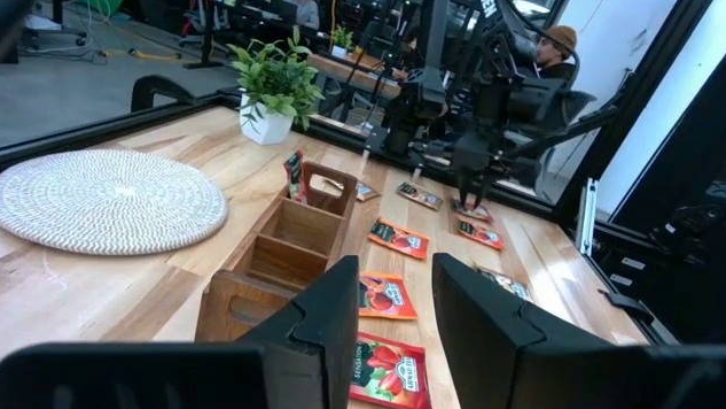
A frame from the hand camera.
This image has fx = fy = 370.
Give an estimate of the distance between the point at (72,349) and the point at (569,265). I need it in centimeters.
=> about 66.3 centimetres
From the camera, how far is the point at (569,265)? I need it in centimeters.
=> about 58.7 centimetres
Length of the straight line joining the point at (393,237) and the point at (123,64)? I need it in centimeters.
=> about 407.4 centimetres
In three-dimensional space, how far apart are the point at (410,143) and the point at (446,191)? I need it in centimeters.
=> about 11.9 centimetres
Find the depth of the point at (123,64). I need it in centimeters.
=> about 353.3 centimetres
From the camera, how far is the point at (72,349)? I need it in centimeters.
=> about 3.5 centimetres
